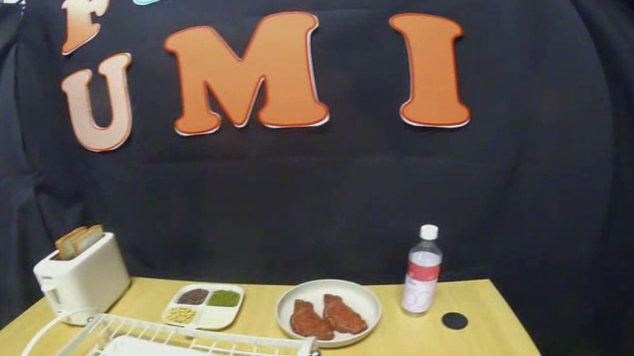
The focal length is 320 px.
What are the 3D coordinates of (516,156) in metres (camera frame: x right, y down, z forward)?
(0.456, -0.080, 0.618)

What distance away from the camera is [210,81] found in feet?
2.157

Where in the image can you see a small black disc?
(454,320)

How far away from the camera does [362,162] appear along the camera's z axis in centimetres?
66.1

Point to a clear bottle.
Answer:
[421, 270]

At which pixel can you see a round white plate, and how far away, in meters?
(328, 312), 0.523 meters

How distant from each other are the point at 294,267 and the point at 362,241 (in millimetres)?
178

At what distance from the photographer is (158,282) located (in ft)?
2.100

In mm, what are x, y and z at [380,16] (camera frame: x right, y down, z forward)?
(154, -404, 595)

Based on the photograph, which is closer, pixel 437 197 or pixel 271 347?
pixel 271 347

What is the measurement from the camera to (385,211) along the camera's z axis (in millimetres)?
675

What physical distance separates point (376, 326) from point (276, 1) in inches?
30.93

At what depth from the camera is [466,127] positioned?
2.041ft

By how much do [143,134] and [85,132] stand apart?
8.69 inches

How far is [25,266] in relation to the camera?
2.162 feet

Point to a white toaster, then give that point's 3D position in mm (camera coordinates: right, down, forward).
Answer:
[81, 276], at (-442, 199, 452)

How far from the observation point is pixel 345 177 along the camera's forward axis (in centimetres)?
67.1

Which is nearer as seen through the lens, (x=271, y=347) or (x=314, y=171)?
(x=271, y=347)

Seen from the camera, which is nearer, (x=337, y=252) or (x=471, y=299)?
(x=471, y=299)

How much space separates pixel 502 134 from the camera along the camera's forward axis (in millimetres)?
616

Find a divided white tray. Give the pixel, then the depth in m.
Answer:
(204,307), 0.540 m

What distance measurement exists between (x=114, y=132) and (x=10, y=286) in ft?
2.272
